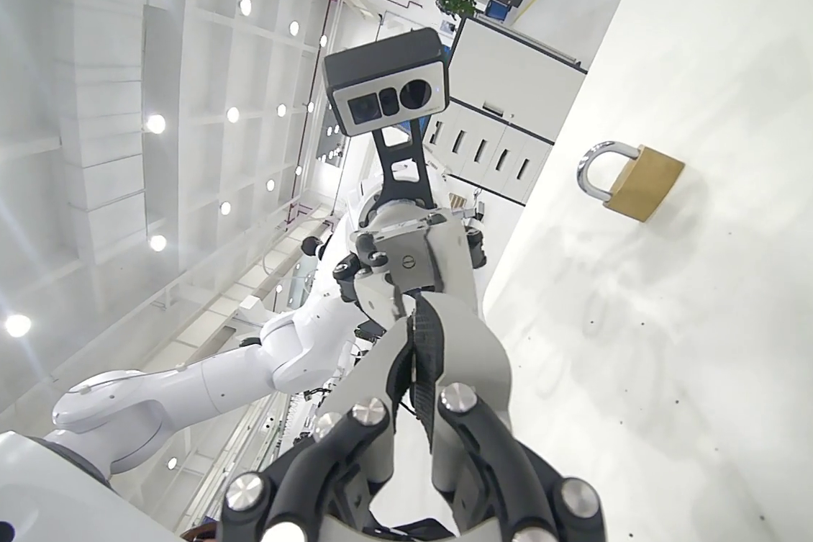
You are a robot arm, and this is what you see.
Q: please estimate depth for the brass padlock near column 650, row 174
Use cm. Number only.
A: 22.6
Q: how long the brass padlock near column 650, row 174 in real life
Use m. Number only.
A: 0.063
